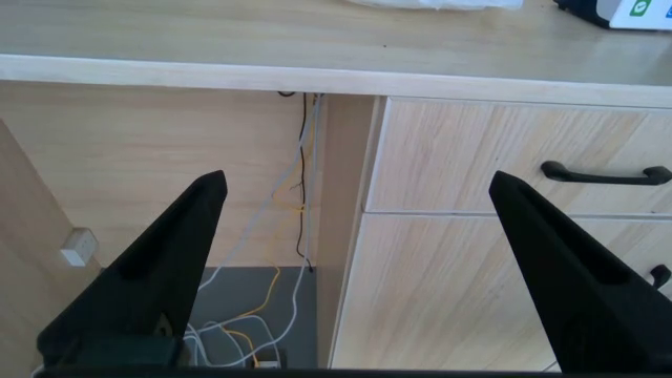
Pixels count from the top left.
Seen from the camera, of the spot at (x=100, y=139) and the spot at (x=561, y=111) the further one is the spot at (x=100, y=139).
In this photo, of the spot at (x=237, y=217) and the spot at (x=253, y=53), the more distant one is the spot at (x=237, y=217).
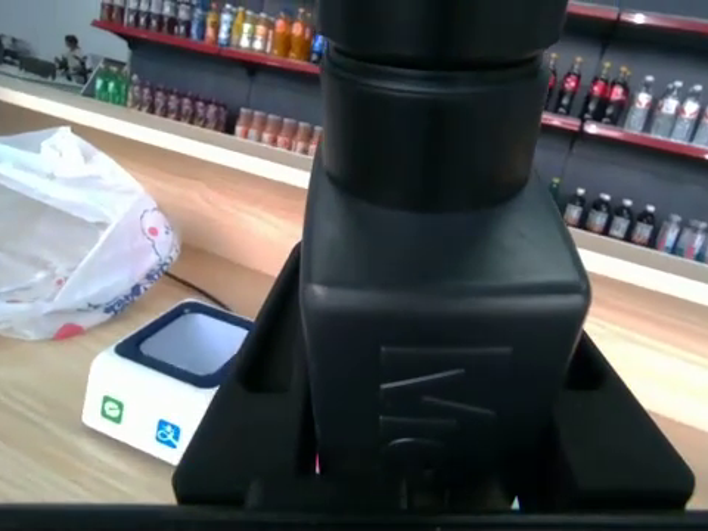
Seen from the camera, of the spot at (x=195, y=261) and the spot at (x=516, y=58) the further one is the spot at (x=195, y=261).
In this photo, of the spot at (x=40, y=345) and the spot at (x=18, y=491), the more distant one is the spot at (x=40, y=345).
